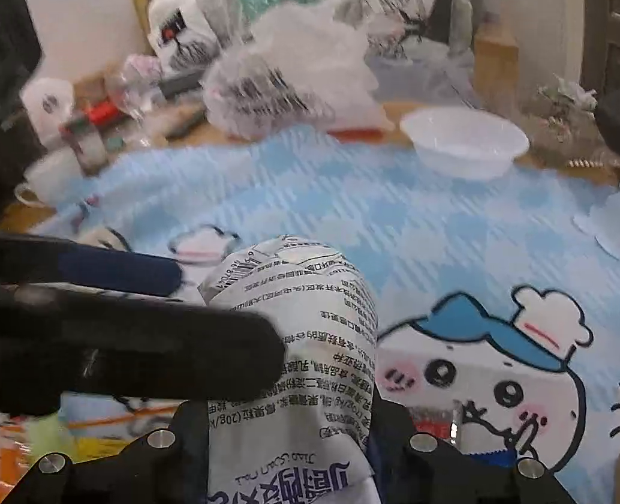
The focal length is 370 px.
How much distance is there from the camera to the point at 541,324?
207 mm

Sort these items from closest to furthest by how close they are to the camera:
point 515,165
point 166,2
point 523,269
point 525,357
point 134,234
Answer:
point 525,357
point 523,269
point 134,234
point 515,165
point 166,2

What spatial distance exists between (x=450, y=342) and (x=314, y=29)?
35.8 cm

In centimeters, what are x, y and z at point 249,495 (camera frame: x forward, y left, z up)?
(6.7, 1.3, -5.3)

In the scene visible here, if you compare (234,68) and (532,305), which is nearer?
(532,305)

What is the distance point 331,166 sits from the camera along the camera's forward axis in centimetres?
39.5

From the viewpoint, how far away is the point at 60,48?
4.627 feet

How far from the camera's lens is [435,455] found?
7.0 cm

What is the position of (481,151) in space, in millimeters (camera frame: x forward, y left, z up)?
(375, -194, 115)

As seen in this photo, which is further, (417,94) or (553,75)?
(553,75)

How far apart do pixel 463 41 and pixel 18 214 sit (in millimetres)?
1513

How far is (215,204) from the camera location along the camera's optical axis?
36.4cm

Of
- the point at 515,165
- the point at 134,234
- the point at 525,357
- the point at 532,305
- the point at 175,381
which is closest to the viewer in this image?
the point at 175,381

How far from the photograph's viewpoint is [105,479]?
60 millimetres

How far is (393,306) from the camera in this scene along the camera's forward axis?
0.778 feet

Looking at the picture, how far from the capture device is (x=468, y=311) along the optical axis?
22.6cm

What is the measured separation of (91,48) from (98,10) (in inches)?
9.93

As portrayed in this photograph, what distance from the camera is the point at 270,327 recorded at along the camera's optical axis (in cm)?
7.2

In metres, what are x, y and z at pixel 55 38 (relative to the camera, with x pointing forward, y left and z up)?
(1.359, 1.306, 1.171)

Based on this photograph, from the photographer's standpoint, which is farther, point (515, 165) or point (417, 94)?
point (417, 94)

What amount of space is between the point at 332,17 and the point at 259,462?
445 millimetres

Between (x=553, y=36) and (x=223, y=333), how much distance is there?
1.775m

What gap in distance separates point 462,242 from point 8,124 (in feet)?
2.142
